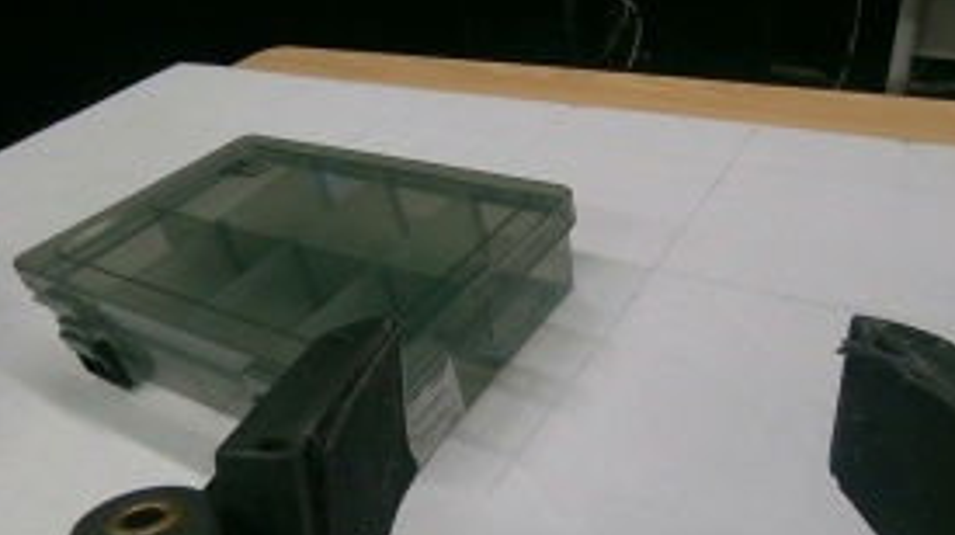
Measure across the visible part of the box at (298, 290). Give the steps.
Actual size ≈ 21.3 cm
Edges: (35, 247), (532, 329)
Apparent size = sqrt((532 - 35)^2 + (329 - 247)^2) = 504 px
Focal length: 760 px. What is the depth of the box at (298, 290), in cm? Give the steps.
Distance = focal length * actual size / apparent size = 760 * 21.3 / 504 = 32.1 cm
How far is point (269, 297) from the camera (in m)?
0.307
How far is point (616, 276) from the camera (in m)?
0.338
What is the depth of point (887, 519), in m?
0.091
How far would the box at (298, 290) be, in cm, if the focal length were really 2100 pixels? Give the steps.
Distance = focal length * actual size / apparent size = 2100 * 21.3 / 504 = 88.8 cm
